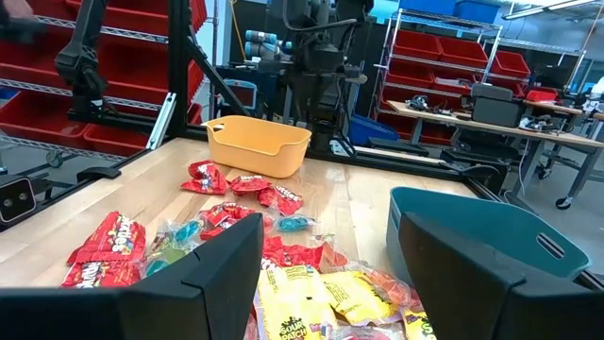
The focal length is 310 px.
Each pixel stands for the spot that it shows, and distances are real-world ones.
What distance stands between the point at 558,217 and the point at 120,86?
3.621 meters

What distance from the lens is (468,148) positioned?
2.926 m

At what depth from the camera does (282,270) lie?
1.019 ft

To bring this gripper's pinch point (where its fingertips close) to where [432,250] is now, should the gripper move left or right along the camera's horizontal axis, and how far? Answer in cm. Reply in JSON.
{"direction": "right", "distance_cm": 2.5}

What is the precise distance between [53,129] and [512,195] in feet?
12.798

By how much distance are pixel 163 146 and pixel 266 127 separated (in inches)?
9.28

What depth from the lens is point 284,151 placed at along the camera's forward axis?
1.898 feet

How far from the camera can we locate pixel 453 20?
318.6cm

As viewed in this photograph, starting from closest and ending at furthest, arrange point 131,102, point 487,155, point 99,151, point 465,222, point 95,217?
point 95,217, point 465,222, point 131,102, point 99,151, point 487,155

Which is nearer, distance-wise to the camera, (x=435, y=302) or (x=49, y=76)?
(x=435, y=302)

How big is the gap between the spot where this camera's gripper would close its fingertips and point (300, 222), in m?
0.348

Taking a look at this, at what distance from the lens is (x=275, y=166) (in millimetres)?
594

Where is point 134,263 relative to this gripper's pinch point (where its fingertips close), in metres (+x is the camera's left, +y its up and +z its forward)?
(0.181, -0.074, 0.200)

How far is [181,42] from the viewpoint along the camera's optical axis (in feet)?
2.248

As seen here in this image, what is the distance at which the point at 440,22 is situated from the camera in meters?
3.285

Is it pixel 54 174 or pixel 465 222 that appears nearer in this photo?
pixel 465 222

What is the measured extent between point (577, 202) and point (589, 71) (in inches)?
55.23

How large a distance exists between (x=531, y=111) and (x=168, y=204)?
140.75 inches

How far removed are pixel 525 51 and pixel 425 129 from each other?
1.519 metres

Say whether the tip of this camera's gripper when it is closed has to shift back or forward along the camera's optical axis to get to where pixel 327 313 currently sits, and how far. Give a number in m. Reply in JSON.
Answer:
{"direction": "forward", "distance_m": 0.174}

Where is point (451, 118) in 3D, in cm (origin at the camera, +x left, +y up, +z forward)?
(-123.2, 44.3, 251.1)

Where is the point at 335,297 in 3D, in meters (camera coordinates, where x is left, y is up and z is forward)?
(-0.033, -0.125, 0.304)

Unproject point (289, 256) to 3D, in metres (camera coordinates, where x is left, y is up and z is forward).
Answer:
(0.015, -0.097, 0.354)

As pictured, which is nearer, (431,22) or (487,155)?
(487,155)

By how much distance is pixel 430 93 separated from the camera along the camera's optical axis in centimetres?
315.9

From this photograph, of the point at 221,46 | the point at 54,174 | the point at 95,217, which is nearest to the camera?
the point at 95,217

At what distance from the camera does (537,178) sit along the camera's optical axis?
3745mm
